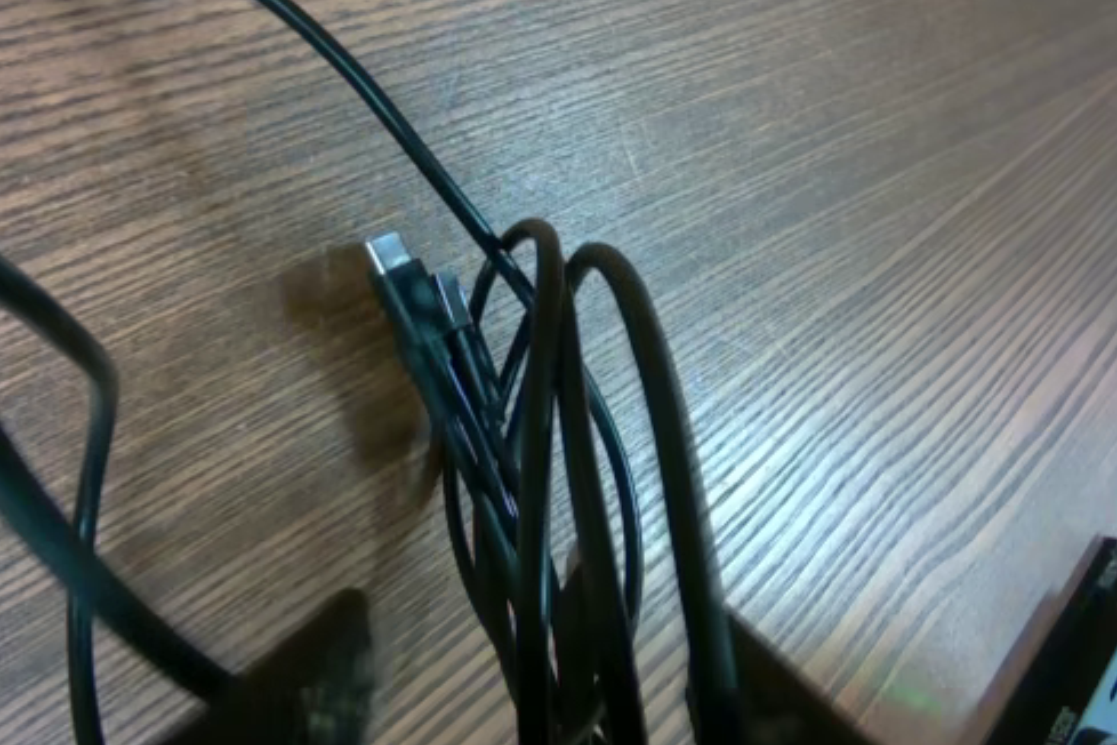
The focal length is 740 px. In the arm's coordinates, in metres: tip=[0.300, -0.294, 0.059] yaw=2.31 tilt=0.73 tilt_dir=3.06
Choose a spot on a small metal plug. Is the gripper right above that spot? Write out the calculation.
Small metal plug: pixel (391, 259)
Spot straight below the gripper: (344, 532)
Error right in the image: about 0.008 m
Error up in the image: about 0.058 m
Image right, in the arm's axes = (cos(yaw), sin(yaw)) = (cos(2.31), sin(2.31)) = (-0.674, 0.739)
Image up, in the arm's axes = (-sin(yaw), cos(yaw)) = (-0.739, -0.674)
Move = error right * image right + error up * image up = 0.008 * (-0.674, 0.739) + 0.058 * (-0.739, -0.674) = (-0.048, -0.033) m
Goal = tip + move = (0.300, -0.294) + (-0.048, -0.033) = (0.252, -0.327) m
Length of the move = sqrt((-0.048)^2 + (-0.033)^2) = 0.058 m
Lined up (within 0.02 m)? 0.058 >= 0.02, so no
